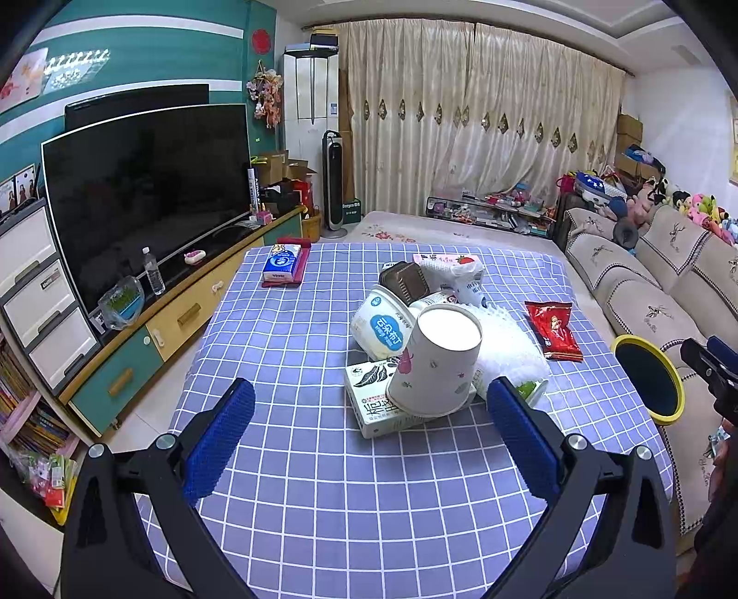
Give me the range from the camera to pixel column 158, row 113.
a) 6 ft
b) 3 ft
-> b
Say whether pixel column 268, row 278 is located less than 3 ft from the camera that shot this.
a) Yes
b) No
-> a
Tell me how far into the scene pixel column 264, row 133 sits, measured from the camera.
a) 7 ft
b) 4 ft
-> a
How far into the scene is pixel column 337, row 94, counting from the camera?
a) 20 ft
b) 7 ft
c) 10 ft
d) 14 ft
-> b
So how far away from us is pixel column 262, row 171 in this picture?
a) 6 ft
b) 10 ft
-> a
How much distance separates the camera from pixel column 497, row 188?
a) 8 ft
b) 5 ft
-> a
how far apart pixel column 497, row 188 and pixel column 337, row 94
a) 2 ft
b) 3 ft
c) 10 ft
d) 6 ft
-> d
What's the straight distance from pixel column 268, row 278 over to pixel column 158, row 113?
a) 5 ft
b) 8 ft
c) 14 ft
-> a
